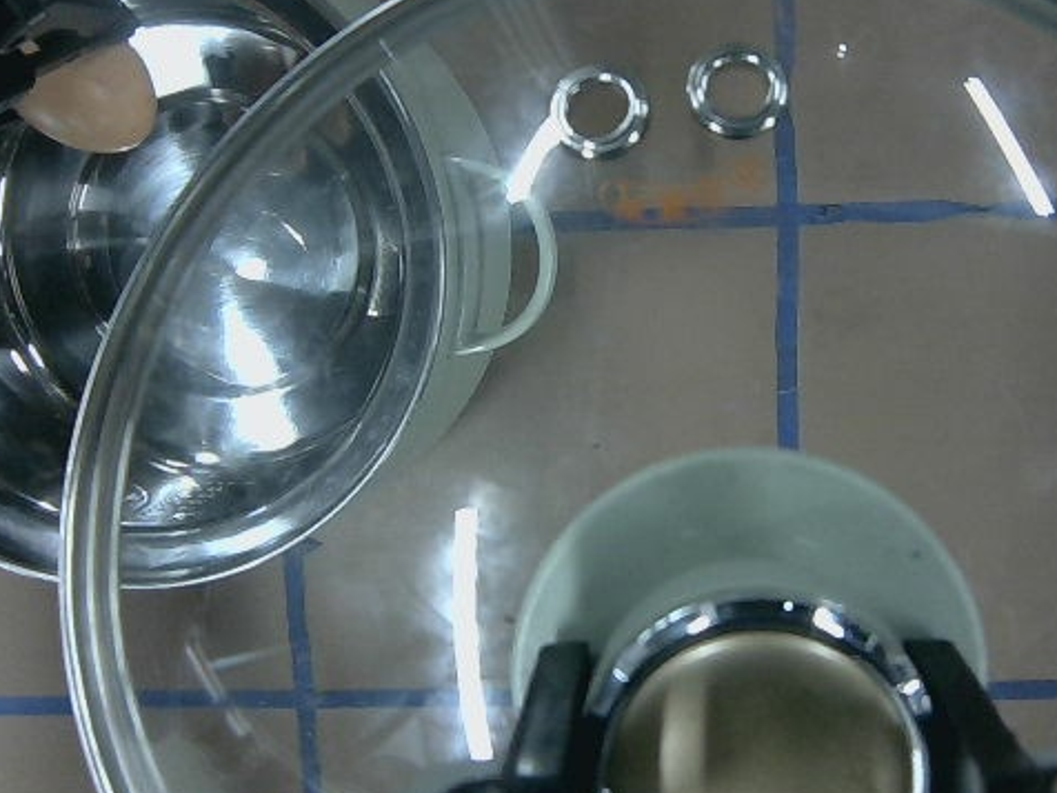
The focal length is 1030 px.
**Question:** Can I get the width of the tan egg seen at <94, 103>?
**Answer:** I'd say 1.3in.

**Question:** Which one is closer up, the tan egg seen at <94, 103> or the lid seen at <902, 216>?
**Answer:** It looks like the tan egg is nearer.

